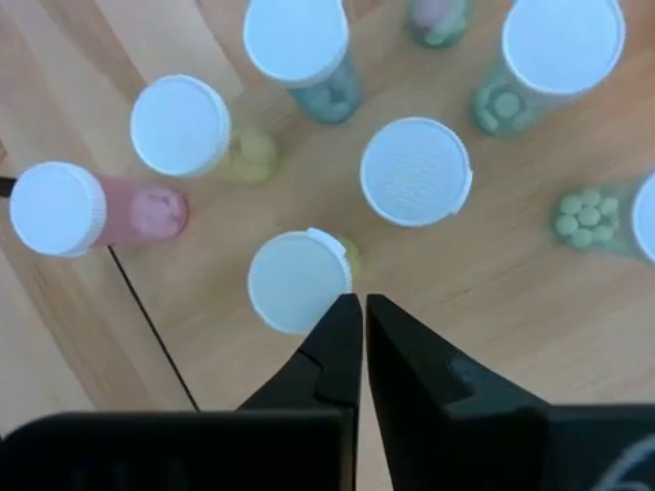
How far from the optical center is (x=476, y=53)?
0.526ft

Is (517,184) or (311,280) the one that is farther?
(517,184)

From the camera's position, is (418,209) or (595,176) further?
(595,176)

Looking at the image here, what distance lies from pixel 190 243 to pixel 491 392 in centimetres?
14.7

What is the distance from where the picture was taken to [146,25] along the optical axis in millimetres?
230

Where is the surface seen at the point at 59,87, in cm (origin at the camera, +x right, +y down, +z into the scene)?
(-14.6, -8.6, 24.0)

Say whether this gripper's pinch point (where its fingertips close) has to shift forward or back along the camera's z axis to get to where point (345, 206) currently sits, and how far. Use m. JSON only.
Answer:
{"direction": "forward", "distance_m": 0.063}

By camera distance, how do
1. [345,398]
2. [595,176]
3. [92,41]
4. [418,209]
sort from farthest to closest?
1. [92,41]
2. [595,176]
3. [418,209]
4. [345,398]

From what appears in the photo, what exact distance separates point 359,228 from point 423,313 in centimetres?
4.0

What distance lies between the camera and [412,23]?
0.159 m

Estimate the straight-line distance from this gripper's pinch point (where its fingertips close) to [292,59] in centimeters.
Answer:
6.8

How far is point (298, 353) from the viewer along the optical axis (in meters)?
0.075

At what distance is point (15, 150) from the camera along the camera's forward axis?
0.808 feet

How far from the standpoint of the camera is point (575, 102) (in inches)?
6.16

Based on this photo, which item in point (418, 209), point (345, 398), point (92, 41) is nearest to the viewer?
point (345, 398)

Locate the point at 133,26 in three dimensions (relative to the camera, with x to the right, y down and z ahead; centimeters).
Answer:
(-10.2, -11.5, 23.1)

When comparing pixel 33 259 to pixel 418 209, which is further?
pixel 33 259

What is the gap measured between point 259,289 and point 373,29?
14.1cm

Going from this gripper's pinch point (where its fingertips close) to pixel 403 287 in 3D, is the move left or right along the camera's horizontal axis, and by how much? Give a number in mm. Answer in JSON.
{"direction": "right", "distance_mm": 19}

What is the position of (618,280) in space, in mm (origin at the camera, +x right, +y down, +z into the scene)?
(104, 12, 158)

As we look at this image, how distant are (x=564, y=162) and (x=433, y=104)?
0.051 metres

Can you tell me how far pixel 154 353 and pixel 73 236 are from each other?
129 millimetres

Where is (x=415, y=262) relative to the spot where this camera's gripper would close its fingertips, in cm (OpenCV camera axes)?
(2.3, -1.1, 6.0)

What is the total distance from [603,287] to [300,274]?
115 millimetres

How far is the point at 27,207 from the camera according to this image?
5.03 inches

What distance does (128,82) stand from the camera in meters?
0.233

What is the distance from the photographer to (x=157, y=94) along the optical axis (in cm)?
11.7
